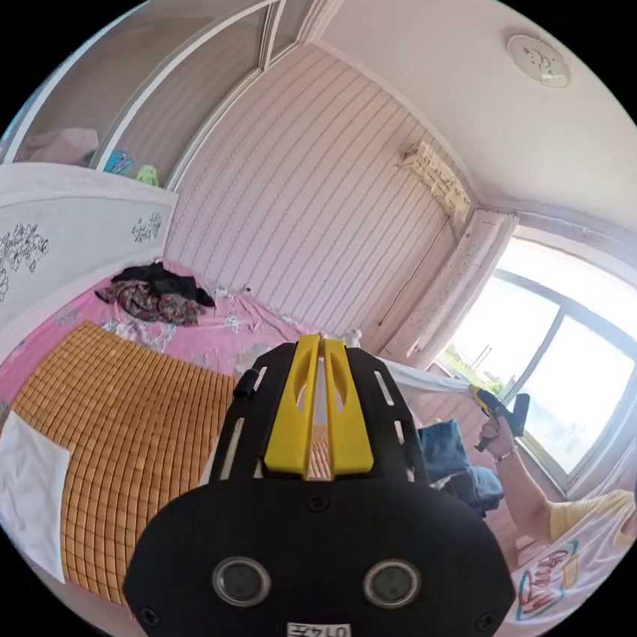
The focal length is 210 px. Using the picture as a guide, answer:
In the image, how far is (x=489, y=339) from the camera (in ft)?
5.653

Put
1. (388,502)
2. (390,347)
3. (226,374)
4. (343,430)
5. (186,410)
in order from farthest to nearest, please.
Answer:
(390,347)
(226,374)
(186,410)
(343,430)
(388,502)

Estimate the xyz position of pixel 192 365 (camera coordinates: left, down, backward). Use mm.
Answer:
(498, 177, -731)

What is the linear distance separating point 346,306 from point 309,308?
0.384 meters

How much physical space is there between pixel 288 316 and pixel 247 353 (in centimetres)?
86.6

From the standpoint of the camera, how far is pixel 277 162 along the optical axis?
1454 mm

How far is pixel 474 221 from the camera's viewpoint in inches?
80.12

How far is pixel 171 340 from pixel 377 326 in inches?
79.92

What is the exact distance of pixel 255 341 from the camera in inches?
47.00

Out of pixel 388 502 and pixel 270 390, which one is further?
pixel 270 390

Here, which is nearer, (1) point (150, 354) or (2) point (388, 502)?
(2) point (388, 502)

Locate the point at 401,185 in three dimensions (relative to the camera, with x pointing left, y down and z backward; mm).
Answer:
(-800, -1326, -1757)

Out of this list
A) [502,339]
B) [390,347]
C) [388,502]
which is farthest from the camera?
[390,347]

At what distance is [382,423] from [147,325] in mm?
1039

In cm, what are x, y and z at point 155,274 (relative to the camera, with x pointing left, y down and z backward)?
(94.2, -26.8, -100.2)

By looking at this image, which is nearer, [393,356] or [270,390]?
[270,390]

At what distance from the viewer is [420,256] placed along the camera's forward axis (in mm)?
2135

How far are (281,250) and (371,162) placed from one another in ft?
3.863

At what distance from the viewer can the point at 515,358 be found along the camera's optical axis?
56.10 inches

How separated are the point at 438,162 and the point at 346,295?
5.425ft

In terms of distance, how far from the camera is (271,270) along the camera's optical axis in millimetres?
1789

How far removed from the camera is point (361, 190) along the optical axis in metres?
1.704

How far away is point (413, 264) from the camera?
2.149 metres
